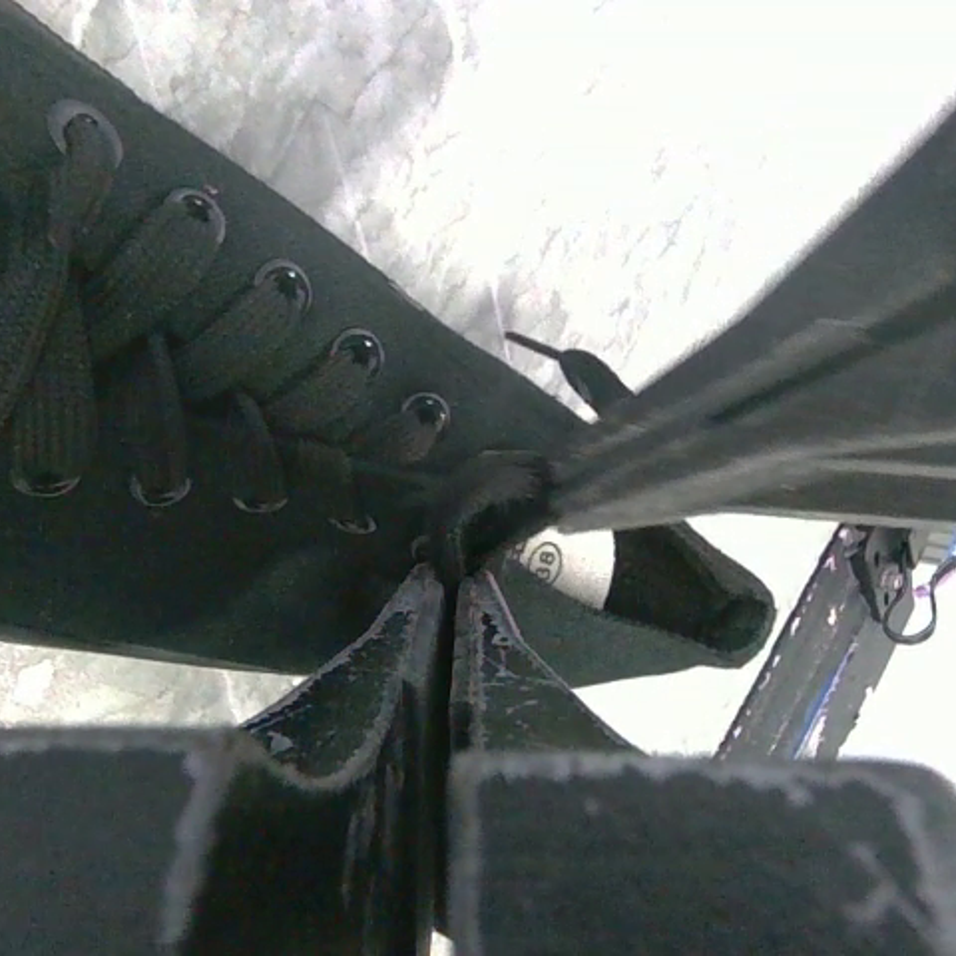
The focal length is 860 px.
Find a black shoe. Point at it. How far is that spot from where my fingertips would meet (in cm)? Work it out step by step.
Where the fingertips would meet: at (456, 584), depth ≈ 14.9 cm
Black shoe: at (62, 409), depth ≈ 11.5 cm
Forward = object depth − fingertip depth = 11.5 − 14.9 = -3.4 cm
Right of the fingertips ≈ -5.1 cm
Down from the fingertips ≈ -2.7 cm
Straight-line distance = √(forward² + right² + down²) = √((-3.4)² + (-5.1)² + (-2.7)²) = 6.7 cm
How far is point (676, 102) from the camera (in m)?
0.273
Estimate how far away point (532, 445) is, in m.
0.163
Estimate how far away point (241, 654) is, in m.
0.158
